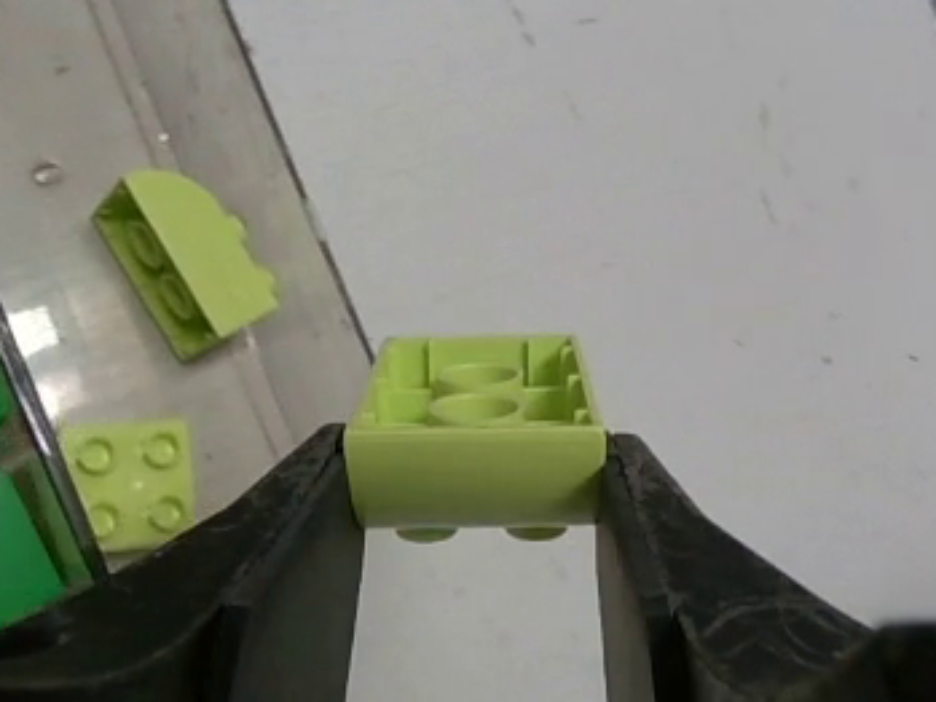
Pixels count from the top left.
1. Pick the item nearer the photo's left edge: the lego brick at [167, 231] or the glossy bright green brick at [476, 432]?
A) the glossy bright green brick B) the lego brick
B) the lego brick
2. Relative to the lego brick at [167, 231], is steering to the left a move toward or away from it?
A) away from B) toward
B) toward
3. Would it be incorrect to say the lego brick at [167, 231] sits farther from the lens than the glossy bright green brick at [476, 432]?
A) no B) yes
A) no
